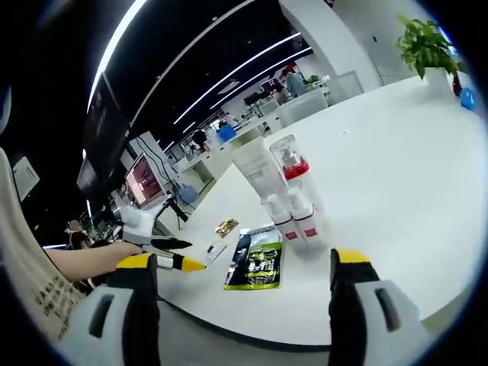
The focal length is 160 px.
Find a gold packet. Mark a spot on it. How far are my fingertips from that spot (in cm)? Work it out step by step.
Where the fingertips would meet: at (255, 248), depth ≈ 12.8 cm
Gold packet: at (226, 226), depth ≈ 45.1 cm
Ahead = object depth − fingertip depth = 45.1 − 12.8 = 32.3 cm
Right of the fingertips ≈ -5.8 cm
Down from the fingertips ≈ 7.2 cm
Total distance = √(ahead² + right² + down²) = √(32.3² + (-5.8)² + 7.2²) = 33.6 cm
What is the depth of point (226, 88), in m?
4.788
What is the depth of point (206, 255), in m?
0.384
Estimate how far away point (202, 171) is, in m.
3.809
